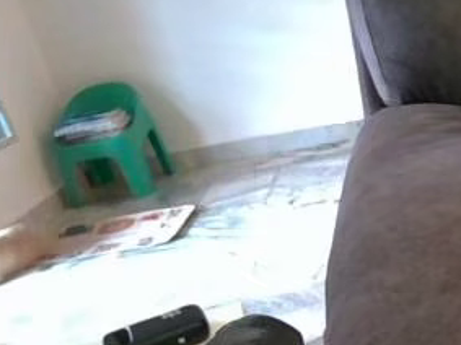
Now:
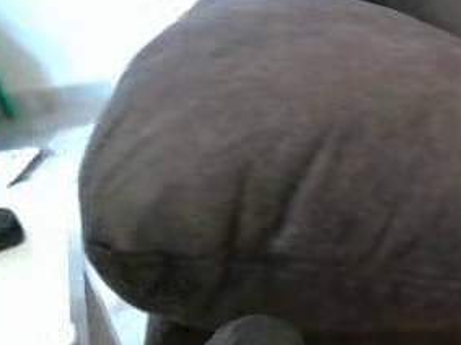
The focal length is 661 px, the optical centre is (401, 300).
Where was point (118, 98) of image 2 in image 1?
[357, 322]
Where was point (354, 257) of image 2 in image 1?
out of view
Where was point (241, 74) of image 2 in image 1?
out of view
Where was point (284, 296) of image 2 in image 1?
out of view
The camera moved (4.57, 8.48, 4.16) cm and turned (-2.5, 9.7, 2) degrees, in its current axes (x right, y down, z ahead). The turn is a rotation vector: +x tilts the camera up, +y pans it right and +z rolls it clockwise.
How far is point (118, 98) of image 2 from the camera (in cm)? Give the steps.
Same point in image 1: (357, 322)
Lens distortion: small
Without the rotation = (357, 322) rotated by (2.5, -9.7, -2) degrees = (243, 297)
Shift in y = 297 - 98 = 199 px
Pixels from centre = 297 - 300 = -3 px
Depth = (focal length · move down - pixels from centre · move ahead) / shift = (661 · 8.48 - (-3) · 4.16) / 199 = (5605.28 - (-12.48)) / 199 = 5617.76 / 199 = 28.2 cm
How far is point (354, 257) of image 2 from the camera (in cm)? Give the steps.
Same point in image 1: out of view, so can't triangulate
Estimated depth ≈ 24.3 cm
